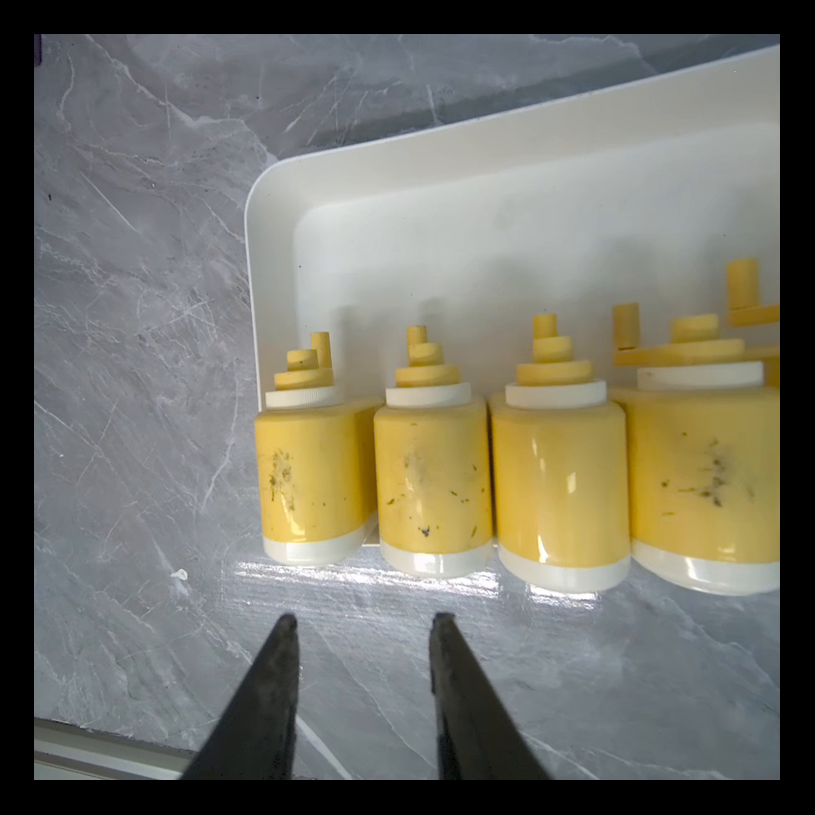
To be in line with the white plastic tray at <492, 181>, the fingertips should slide 6.6 centimetres right.
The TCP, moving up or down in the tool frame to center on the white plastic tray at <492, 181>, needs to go 8.4 centimetres up.
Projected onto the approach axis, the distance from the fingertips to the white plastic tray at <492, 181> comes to 18.6 centimetres.
